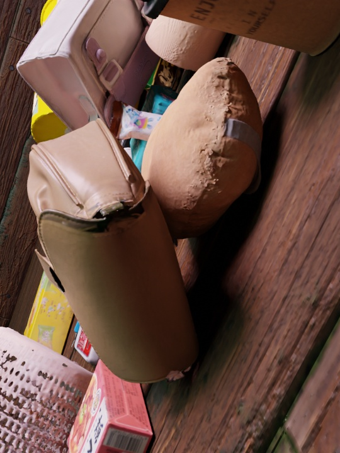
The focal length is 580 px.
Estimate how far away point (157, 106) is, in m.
0.70
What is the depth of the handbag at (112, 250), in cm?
46.1
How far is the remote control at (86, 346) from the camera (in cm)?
82.7
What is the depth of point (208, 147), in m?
0.48
